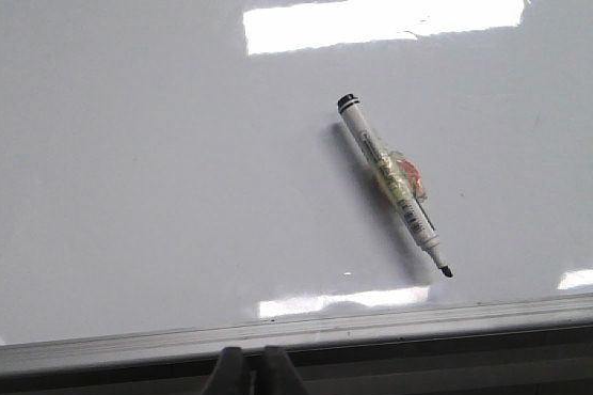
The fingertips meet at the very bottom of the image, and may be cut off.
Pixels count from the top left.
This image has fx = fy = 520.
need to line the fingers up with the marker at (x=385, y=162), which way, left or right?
right
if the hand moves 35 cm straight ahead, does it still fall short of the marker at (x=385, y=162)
no
